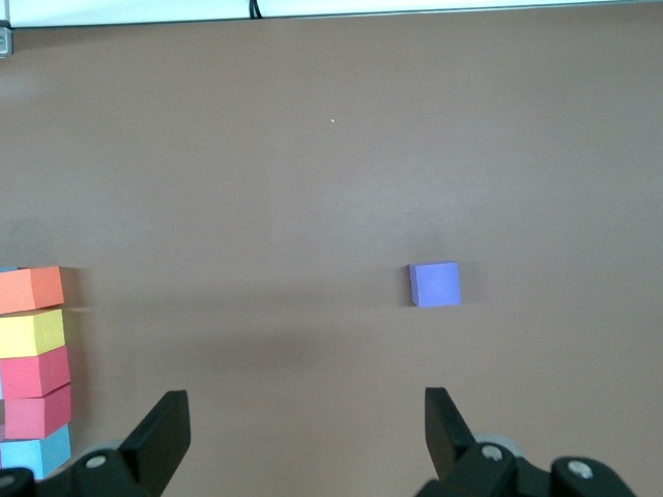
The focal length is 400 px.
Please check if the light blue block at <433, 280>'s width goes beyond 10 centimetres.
Nope.
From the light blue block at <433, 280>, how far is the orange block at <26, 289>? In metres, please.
About 0.589 metres.
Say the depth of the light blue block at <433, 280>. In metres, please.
The depth is 0.570 metres.
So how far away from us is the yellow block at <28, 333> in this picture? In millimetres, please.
Depth: 582 millimetres.
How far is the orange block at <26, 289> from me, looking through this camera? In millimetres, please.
Its depth is about 577 millimetres.
